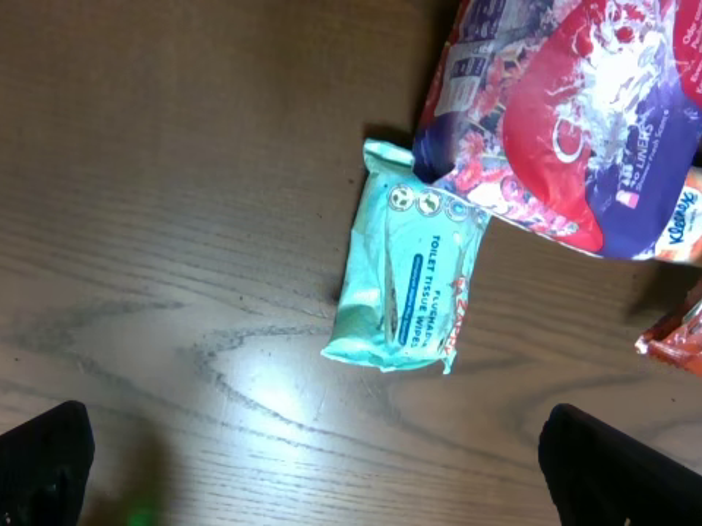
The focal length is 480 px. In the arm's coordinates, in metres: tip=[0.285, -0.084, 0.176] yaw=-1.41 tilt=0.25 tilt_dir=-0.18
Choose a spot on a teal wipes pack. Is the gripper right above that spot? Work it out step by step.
Teal wipes pack: pixel (419, 228)
Spot straight below the gripper: (285, 250)
Error right in the picture ≈ 0.068 m
Error up in the picture ≈ 0.018 m
Picture right, in the arm's axes = (cos(yaw), sin(yaw)) = (cos(-1.41), sin(-1.41)) = (0.160, -0.987)
Picture up, in the arm's axes = (-sin(yaw), cos(yaw)) = (0.987, 0.160)
Move = error right * picture right + error up * picture up = 0.068 * (0.160, -0.987) + 0.018 * (0.987, 0.160) = (0.029, -0.064) m
Target = tip + move = (0.285, -0.084) + (0.029, -0.064) = (0.314, -0.148) m
Length of the move = sqrt(0.029^2 + (-0.064)^2) = 0.070 m
Lined up (within 0.02 m)? 0.070 >= 0.02, so no
